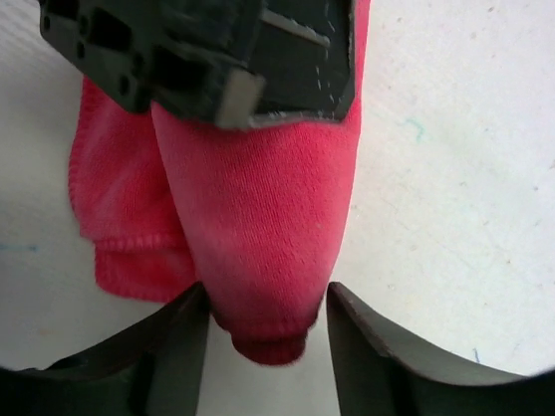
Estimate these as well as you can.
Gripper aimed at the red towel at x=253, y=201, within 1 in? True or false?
False

